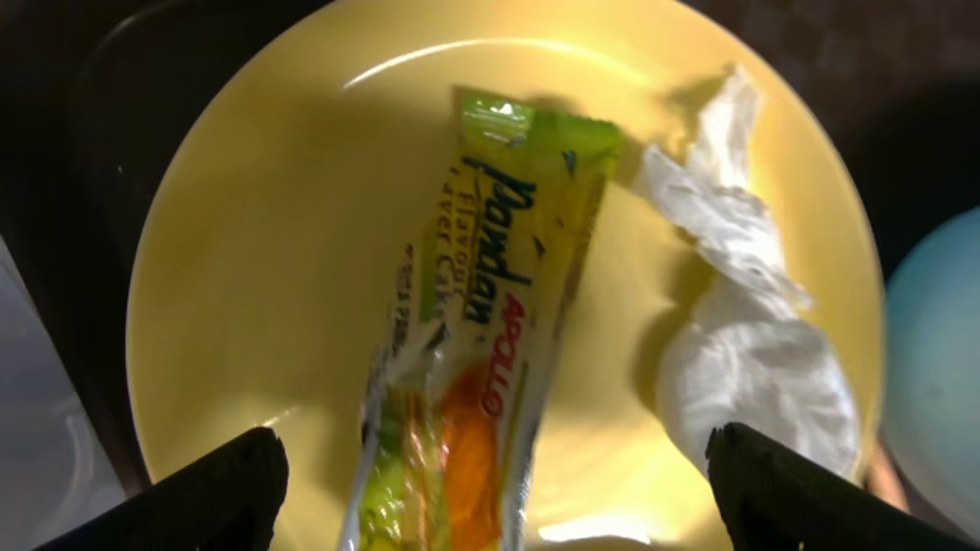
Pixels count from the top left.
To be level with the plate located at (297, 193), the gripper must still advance 2.4 inches.
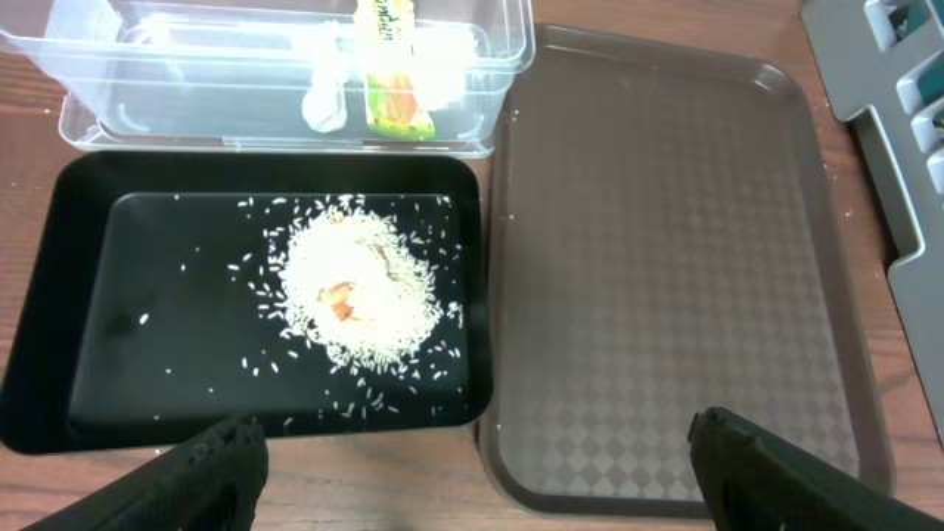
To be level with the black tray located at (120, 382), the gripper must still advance 6.4 inches.
